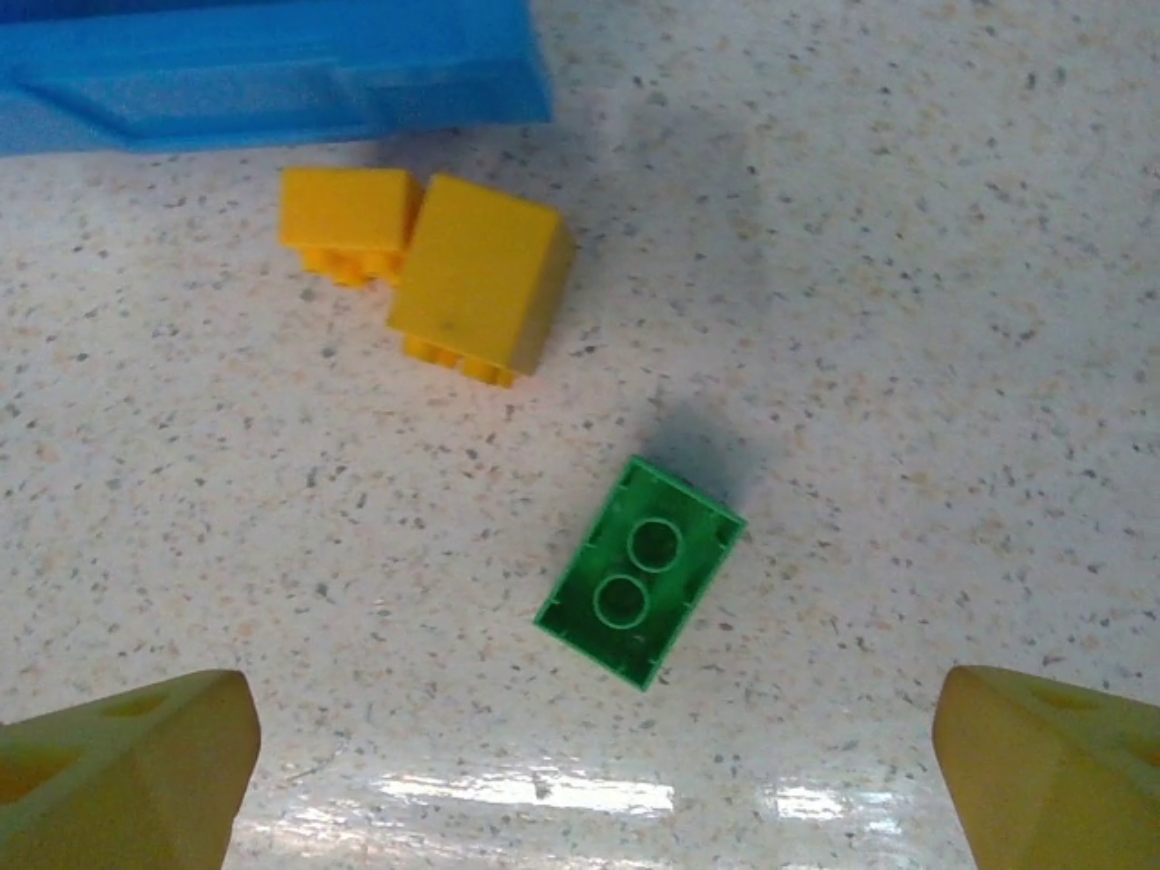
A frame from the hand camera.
Question: If the smooth blue plastic tray at <98, 73> stays put, which way does the yellow lego at <490, 261> go to reach it, right or left?
Answer: left

Question: Is the green lego at <658, 542> to the right of the smooth blue plastic tray at <98, 73> or to the left of it, in the image?
Answer: right

Question: Which way in the image, up or down, should the robot move the yellow lego at <490, 261> to put it at the green lego at <658, 542>?
Answer: down

Question: Image-space vertical direction needed to move the green lego at <658, 542> onto the smooth blue plastic tray at <98, 73>: up or down?
Answer: up

Question: Is the green lego at <658, 542> wider than 2 centimetres in width?
Answer: yes

